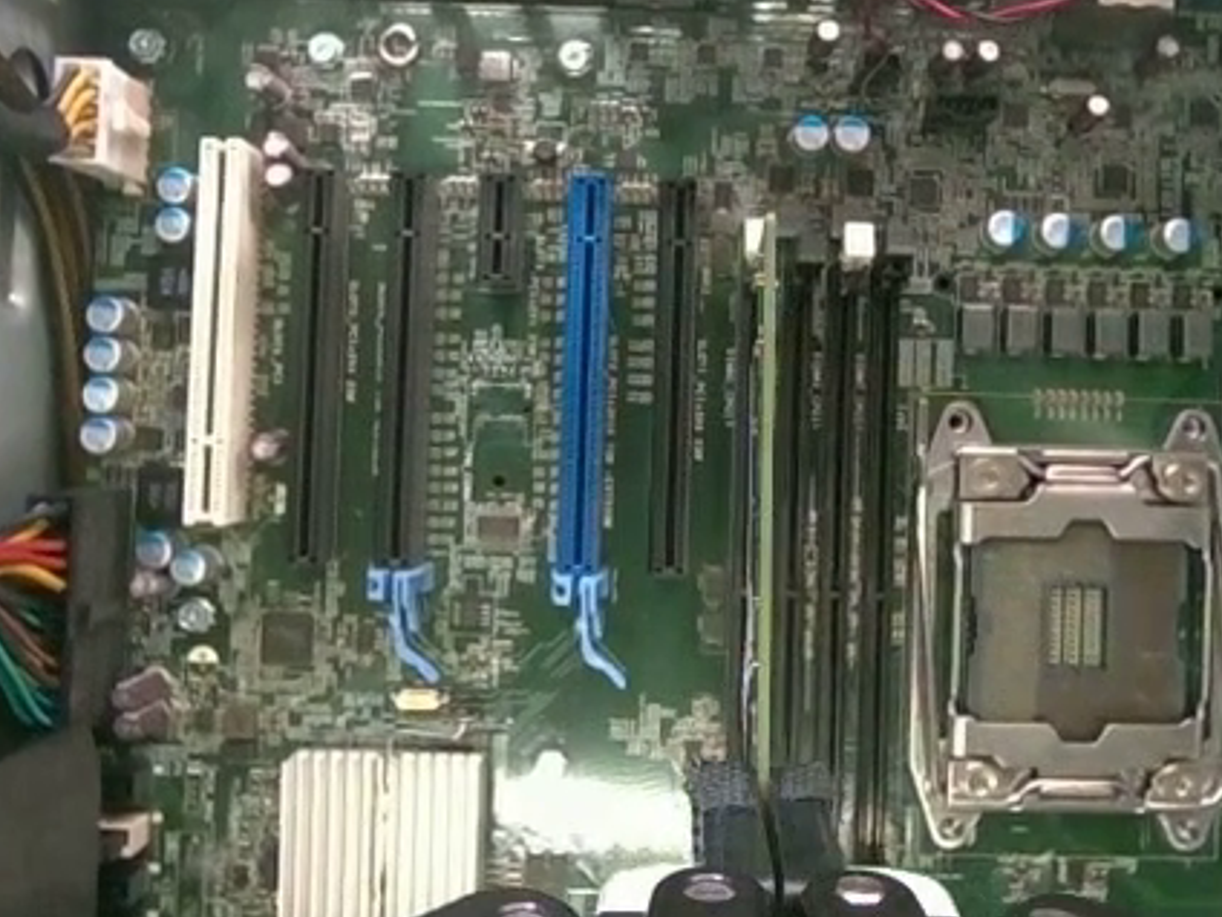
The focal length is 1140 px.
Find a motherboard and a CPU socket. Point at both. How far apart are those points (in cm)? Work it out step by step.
Motherboard: at (621, 405), depth ≈ 26.4 cm
CPU socket: at (1082, 673), depth ≈ 26.2 cm
Offset across the image ≈ 12.4 cm
Depth offset = 26.4 - 26.2 = 0.2 cm
Distance = √(offset across the image² + depth offset²) = √(12.4² + 0.2²) = 12.4 cm
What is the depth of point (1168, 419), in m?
0.27
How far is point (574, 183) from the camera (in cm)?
25.9
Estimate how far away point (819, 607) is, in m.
0.26
